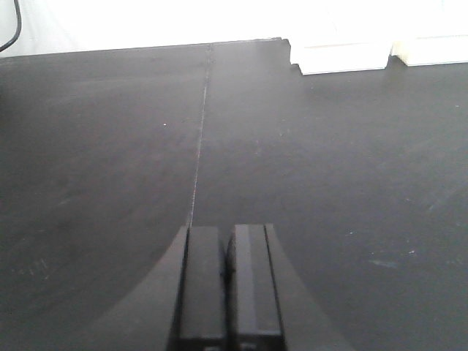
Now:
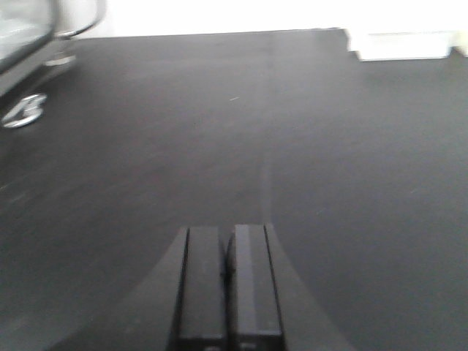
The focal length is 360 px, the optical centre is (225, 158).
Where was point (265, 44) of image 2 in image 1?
[205, 58]
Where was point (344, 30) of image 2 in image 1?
[286, 40]
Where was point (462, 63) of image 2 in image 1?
[403, 73]
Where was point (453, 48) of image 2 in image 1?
[395, 57]
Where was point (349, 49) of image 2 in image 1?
[290, 62]
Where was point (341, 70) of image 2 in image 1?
[282, 85]
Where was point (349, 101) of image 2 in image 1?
[289, 120]
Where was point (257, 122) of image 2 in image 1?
[189, 150]
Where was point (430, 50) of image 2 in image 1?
[370, 60]
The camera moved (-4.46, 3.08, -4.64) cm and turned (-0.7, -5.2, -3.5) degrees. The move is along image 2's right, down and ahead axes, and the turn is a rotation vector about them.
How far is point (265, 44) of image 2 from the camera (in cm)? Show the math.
Match in image 1: (205, 58)
Lens distortion: small
Without the rotation = (205, 58) rotated by (0.7, 5.2, 3.5) degrees = (244, 53)
Disparity in x = 244 - 265 = -21 px
Pixels from centre = 244 - 225 = 19 px
Depth = (focal length * move right - pixels from centre * move ahead) / disparity = (360 * (-4.46) - 19 * (-4.64)) / (-21) = (-1605.6 - (-88.16)) / (-21) = -1517.44 / (-21) = 72.3 cm
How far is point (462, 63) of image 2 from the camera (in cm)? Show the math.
Match in image 1: (403, 73)
Lens distortion: small
Without the rotation = (403, 73) rotated by (0.7, 5.2, 3.5) degrees = (452, 76)
Disparity in y = 76 - 63 = 13 px
Pixels from centre = 76 - 158 = -82 px
Depth = (focal length * move down - pixels from centre * move ahead) / disparity = (360 * 3.08 - (-82) * (-4.64)) / 13 = (1108.8 - 380.48) / 13 = 728.32 / 13 = 56.0 cm
